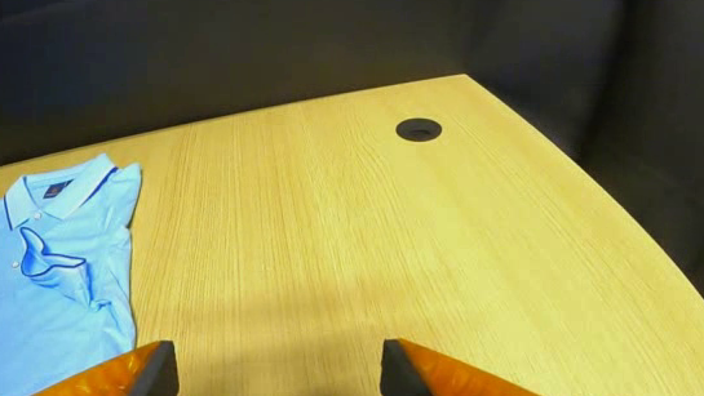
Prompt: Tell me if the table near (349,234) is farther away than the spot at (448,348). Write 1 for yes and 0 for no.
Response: 1

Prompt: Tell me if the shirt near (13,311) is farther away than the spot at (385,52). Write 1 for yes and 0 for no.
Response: 0

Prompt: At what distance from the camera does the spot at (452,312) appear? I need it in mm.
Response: In camera coordinates, the spot at (452,312) has a depth of 272 mm.

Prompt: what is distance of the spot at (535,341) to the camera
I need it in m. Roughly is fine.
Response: Along the camera's viewing axis, the spot at (535,341) is 0.24 m out.

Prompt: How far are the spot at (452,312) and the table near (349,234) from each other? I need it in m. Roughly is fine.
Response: The spot at (452,312) and the table near (349,234) sit about 0.12 m from each other.

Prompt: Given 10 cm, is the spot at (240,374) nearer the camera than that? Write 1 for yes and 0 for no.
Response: 0

